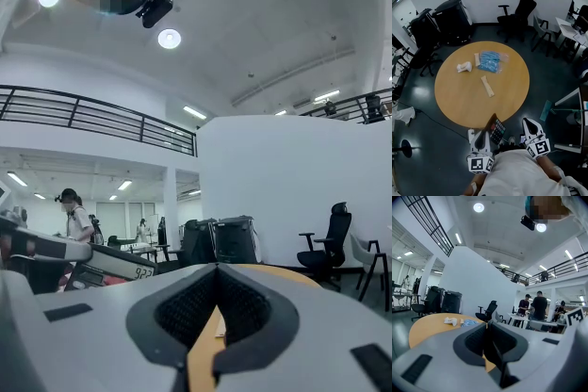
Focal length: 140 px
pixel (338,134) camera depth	1.4m
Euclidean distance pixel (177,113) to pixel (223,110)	1.9m
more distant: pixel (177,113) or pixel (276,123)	pixel (177,113)
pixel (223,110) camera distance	5.1m
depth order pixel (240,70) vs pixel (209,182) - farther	pixel (240,70)
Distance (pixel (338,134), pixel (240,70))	4.7m
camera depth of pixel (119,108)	2.8m
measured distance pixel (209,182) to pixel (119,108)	2.7m
